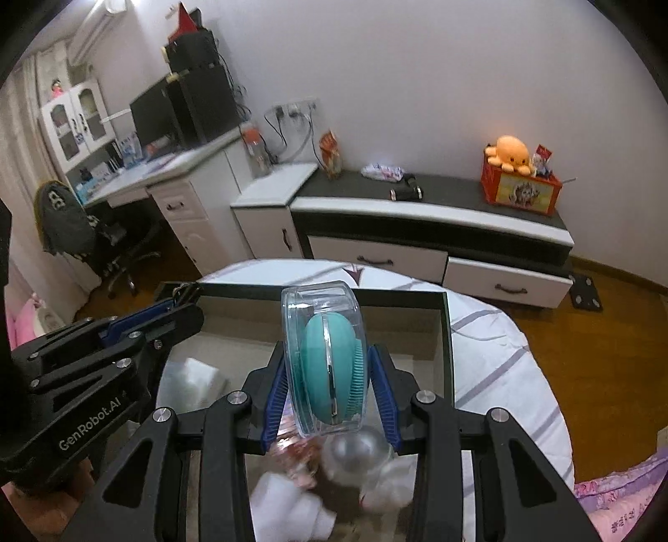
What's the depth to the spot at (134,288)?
~143.8 centimeters.
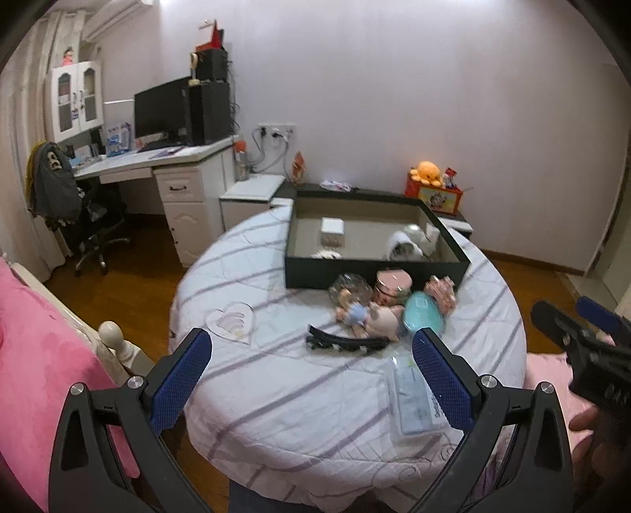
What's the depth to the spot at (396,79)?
~106.3 centimeters.
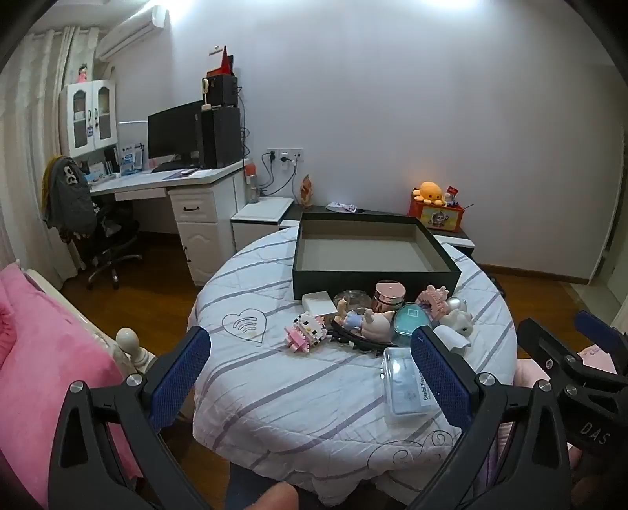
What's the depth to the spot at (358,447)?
~18.3 centimeters.
